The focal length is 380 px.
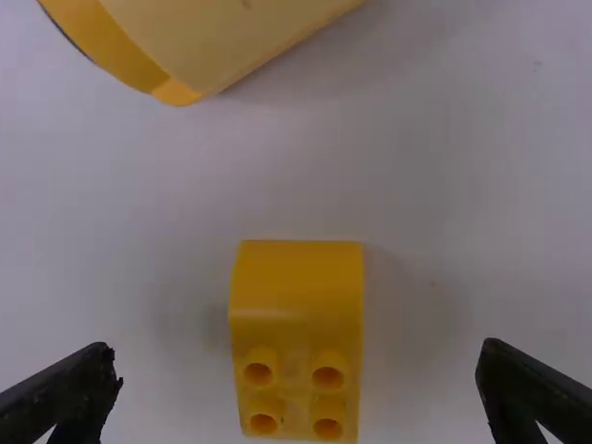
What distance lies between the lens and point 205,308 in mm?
111

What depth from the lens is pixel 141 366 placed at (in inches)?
4.85

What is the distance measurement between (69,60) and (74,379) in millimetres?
73

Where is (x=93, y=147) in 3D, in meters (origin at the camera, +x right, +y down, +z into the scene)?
(-0.053, -0.019, 0.096)

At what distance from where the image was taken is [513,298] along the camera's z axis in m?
0.098

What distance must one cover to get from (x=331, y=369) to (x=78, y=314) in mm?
84

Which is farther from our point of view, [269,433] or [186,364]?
[186,364]

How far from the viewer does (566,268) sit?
0.093 meters

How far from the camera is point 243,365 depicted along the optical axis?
8.5cm

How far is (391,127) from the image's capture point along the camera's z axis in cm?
8.6

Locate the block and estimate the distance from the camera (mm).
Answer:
[297,297], 84 mm

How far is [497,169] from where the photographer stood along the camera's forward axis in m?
0.086

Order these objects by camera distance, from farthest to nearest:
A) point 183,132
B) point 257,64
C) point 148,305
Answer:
1. point 148,305
2. point 183,132
3. point 257,64

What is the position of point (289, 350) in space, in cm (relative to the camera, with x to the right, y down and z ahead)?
(-0.1, 2.9, 8.5)

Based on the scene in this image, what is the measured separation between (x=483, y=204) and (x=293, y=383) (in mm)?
62

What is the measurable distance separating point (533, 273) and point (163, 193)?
0.320 feet

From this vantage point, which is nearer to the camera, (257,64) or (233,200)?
(257,64)

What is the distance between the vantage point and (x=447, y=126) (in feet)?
0.276
